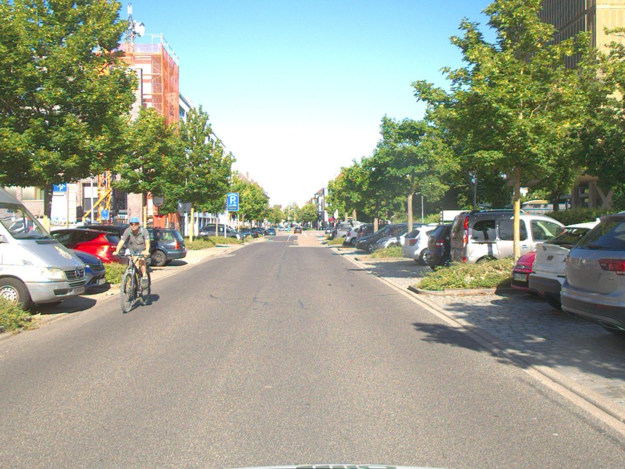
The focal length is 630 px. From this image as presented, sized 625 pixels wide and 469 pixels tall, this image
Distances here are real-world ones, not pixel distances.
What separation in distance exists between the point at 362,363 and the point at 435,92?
10.2 m

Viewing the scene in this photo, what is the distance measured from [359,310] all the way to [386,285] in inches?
199

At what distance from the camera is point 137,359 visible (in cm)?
726

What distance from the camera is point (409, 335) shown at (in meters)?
8.91

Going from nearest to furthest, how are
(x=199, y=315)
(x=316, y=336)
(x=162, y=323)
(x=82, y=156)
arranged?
(x=316, y=336), (x=162, y=323), (x=199, y=315), (x=82, y=156)

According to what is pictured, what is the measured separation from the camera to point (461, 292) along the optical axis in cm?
1385

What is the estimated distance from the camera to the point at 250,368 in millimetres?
6674

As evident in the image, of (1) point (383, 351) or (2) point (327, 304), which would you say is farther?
(2) point (327, 304)

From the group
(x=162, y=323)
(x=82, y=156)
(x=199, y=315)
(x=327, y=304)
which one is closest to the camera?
(x=162, y=323)

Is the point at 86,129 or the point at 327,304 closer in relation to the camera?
the point at 327,304

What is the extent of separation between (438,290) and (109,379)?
916 cm

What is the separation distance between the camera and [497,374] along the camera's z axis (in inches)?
259

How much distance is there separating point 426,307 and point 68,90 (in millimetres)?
10904

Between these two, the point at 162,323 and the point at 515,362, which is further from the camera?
the point at 162,323

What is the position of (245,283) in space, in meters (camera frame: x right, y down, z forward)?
(-1.77, 1.24, 16.67)

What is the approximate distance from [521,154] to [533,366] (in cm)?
854

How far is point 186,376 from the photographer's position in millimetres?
6410

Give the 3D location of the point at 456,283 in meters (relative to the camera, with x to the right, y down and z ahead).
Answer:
(3.29, 1.06, 14.44)

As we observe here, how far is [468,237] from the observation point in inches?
659

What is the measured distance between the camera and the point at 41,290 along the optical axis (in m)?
11.2

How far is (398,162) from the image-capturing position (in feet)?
93.8

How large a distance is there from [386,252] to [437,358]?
70.3ft

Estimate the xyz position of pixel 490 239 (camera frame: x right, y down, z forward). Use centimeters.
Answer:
(471, 12, 1672)
